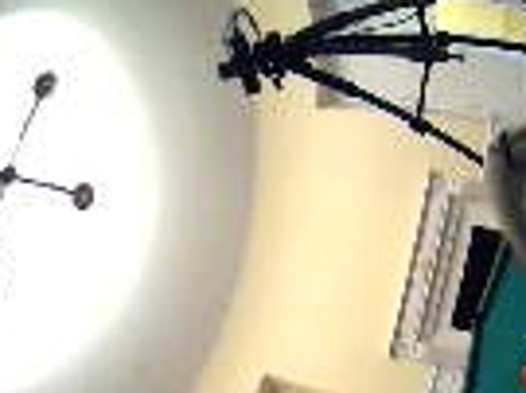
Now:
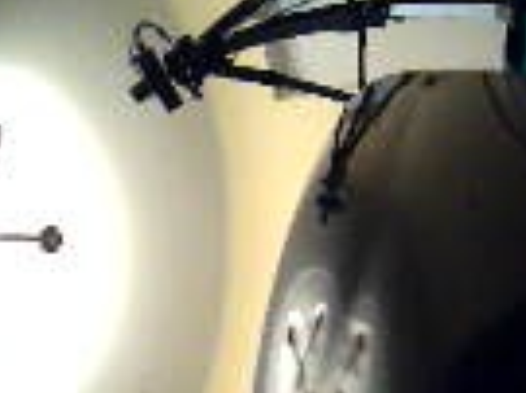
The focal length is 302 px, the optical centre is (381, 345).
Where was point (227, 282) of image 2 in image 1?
[242, 274]
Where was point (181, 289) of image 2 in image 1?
[196, 273]
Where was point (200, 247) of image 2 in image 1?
[222, 235]
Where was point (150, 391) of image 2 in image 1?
[147, 366]
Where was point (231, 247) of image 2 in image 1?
[252, 241]
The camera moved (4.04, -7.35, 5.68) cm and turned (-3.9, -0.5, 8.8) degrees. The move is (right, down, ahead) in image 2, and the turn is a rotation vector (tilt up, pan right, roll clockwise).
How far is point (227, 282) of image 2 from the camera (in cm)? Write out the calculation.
Same point in image 1: (242, 274)
Lens distortion: too large to triangulate
Depth: about 344.4 cm
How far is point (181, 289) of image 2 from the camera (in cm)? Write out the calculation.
Same point in image 1: (196, 273)
Lens distortion: too large to triangulate
Depth: about 297.6 cm
